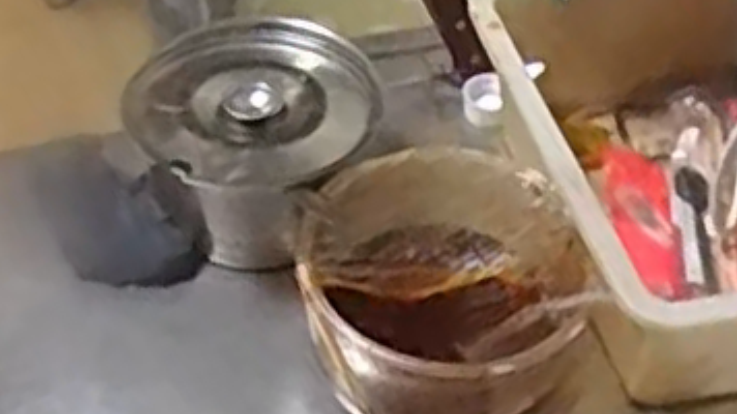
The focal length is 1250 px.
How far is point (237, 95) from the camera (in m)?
0.853
